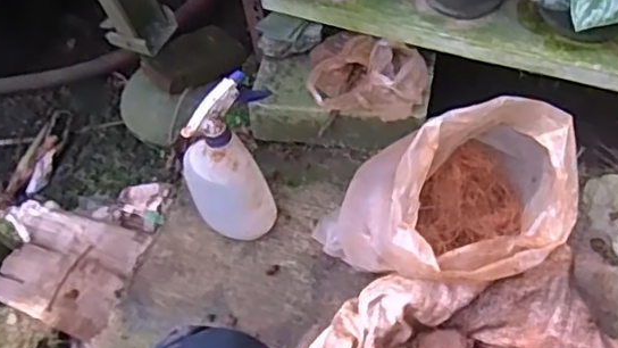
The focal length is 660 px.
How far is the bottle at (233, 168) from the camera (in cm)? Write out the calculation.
Opposite edges: (219, 81), (258, 239)
Physical size: about 20.5 cm
Apparent size = sqrt((258 - 219)^2 + (239 - 81)^2) = 163 px
Depth = focal length * physical size / apparent size = 660 * 20.5 / 163 = 83.0 cm
